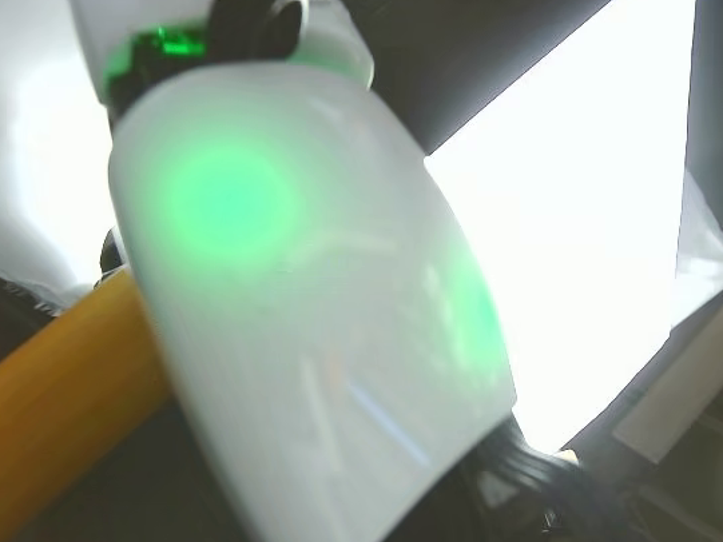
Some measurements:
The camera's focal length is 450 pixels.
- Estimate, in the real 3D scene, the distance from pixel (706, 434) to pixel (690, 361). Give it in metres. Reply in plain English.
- Between pixel (706, 434) and pixel (690, 361), the distance is 0.319 m.
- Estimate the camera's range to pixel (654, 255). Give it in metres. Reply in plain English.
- Pixel (654, 255) sits 0.571 m from the camera.
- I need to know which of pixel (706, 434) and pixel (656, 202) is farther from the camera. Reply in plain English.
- Seen from the camera, of pixel (706, 434) and pixel (656, 202) the further one is pixel (706, 434).
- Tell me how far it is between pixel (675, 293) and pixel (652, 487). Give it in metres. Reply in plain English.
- Going straight from pixel (675, 293) to pixel (652, 487) covers 1.632 m.
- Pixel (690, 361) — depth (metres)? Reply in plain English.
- From the lens, pixel (690, 361) is about 1.876 m away.
